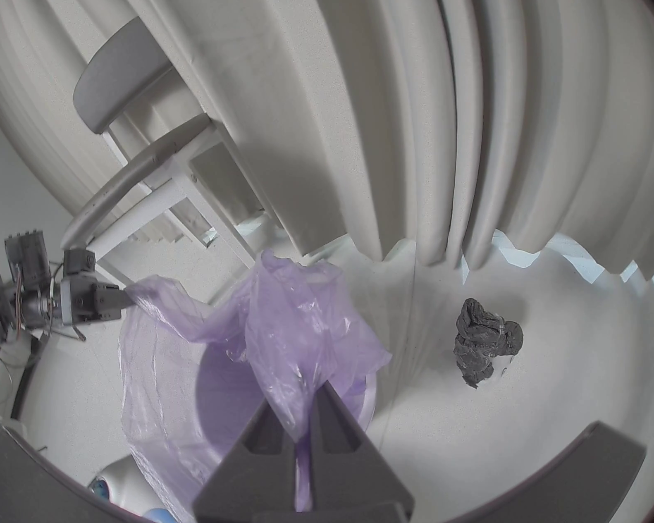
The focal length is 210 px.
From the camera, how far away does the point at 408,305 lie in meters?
0.46

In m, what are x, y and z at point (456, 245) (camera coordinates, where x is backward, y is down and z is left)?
(-0.388, -0.031, -0.253)

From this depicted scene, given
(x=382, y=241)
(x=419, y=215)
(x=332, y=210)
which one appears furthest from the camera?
(x=332, y=210)

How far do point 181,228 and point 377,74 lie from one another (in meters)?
0.81

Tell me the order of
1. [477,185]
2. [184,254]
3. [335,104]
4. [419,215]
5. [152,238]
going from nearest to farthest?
1. [335,104]
2. [477,185]
3. [419,215]
4. [184,254]
5. [152,238]

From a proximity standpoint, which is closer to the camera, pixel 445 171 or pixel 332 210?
pixel 445 171

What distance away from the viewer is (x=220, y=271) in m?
0.70

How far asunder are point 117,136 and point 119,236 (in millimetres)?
466

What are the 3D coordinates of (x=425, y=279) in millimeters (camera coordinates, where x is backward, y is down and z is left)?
(-481, 42, -229)

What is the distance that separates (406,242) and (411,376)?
32.8 centimetres

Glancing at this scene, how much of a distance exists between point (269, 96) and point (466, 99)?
1.001ft

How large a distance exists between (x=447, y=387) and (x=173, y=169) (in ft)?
1.95

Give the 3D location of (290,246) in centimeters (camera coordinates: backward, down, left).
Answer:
(-67.2, -4.9, 11.7)

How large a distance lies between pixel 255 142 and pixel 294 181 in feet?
0.39

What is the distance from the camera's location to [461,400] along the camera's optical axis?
319 mm

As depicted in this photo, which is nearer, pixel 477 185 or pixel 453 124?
pixel 453 124

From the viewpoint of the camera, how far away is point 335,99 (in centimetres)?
25.6

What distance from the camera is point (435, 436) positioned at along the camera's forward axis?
29.3cm

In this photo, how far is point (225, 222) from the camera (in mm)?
362

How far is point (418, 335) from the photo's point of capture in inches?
16.29

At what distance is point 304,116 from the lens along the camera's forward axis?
0.35m

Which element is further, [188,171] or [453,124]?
[188,171]

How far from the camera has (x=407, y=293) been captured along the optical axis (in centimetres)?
47.4
